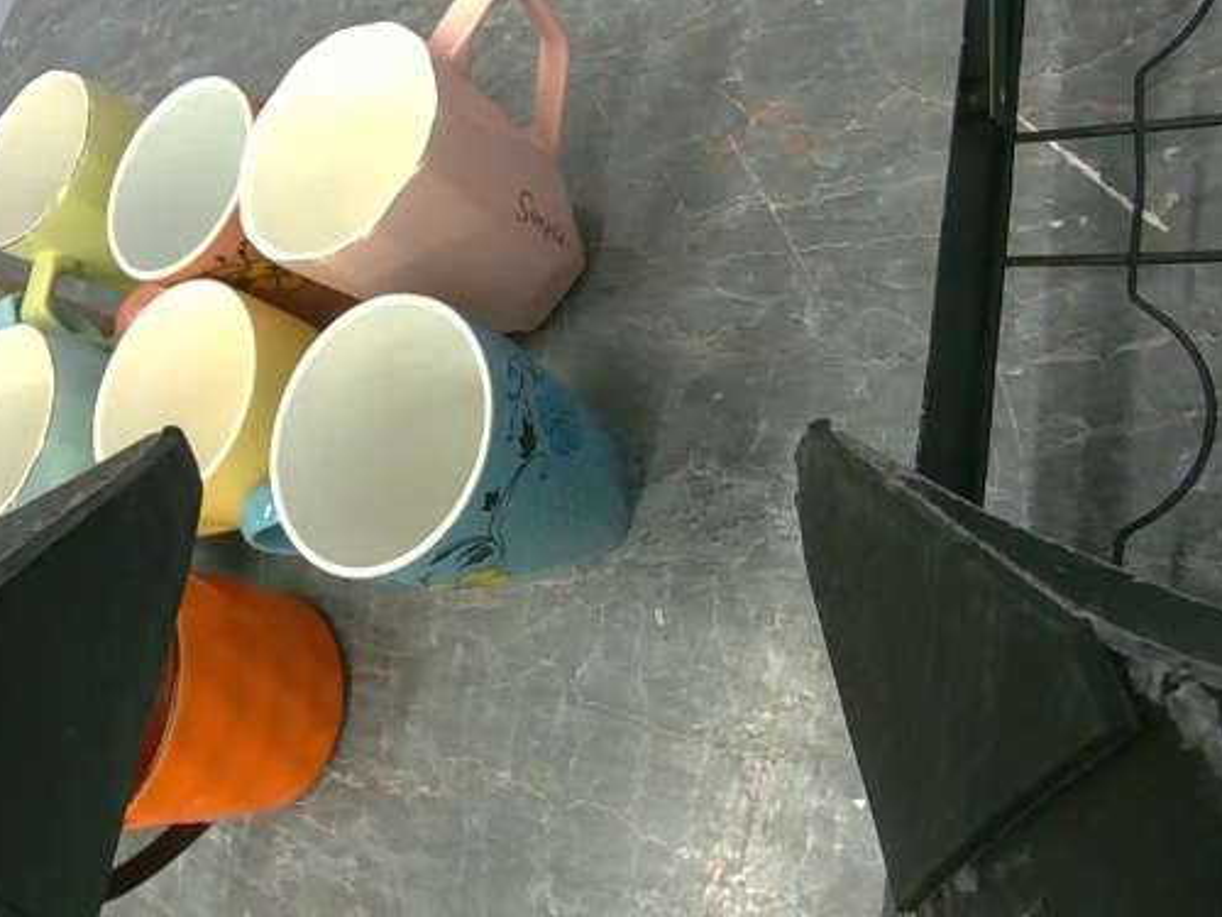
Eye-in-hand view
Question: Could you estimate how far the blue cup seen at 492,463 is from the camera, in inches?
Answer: 10.7 inches

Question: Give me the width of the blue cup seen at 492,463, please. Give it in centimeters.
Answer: 7.0 centimeters

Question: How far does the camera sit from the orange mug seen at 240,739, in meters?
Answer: 0.357 meters

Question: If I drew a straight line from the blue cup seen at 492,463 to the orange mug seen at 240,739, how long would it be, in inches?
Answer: 6.3 inches

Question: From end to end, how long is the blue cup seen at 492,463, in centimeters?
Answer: 11.8 centimeters

